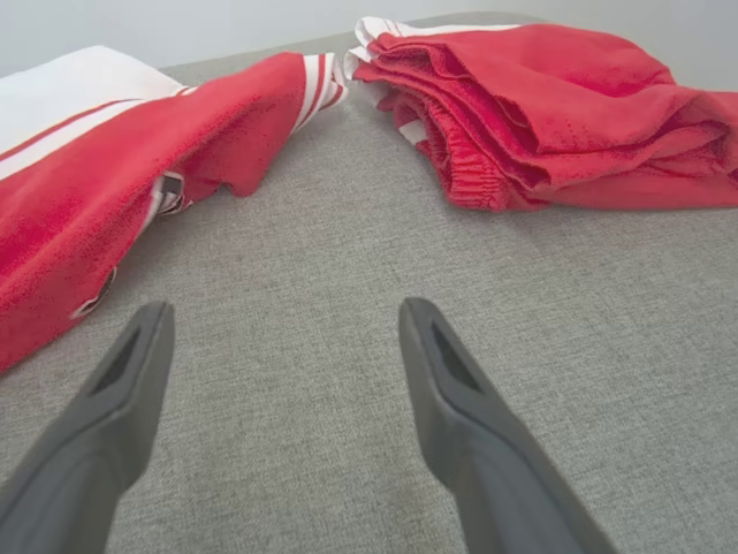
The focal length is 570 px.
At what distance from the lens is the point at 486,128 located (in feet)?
0.733

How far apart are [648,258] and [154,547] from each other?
0.663 ft

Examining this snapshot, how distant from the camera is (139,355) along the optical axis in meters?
0.089

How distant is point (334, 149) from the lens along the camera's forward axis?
0.285 m

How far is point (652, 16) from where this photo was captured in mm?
685

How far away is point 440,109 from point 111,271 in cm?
14.7

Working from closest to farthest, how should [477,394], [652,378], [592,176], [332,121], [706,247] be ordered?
[477,394], [652,378], [592,176], [706,247], [332,121]

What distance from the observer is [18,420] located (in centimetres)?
17.0

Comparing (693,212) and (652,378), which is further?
(693,212)

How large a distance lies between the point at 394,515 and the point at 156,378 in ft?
0.301

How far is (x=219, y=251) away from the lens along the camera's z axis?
0.227m

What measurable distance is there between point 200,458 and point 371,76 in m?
0.202

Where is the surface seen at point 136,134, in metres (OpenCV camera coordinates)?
(-0.090, -0.056, 0.212)

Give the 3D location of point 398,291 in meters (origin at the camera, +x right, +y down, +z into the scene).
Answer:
(0.011, 0.005, 0.212)

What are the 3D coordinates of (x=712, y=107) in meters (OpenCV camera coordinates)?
(0.125, -0.062, 0.219)

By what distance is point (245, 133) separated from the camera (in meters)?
0.241

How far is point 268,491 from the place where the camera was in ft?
0.519

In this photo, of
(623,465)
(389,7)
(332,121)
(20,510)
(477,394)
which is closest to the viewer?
(20,510)

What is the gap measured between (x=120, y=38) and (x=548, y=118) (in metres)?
0.470

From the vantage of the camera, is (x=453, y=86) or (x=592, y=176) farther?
(x=453, y=86)

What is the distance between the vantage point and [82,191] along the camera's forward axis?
19.4 cm

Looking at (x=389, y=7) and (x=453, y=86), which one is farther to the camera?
(x=389, y=7)

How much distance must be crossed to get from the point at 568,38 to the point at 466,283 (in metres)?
0.160
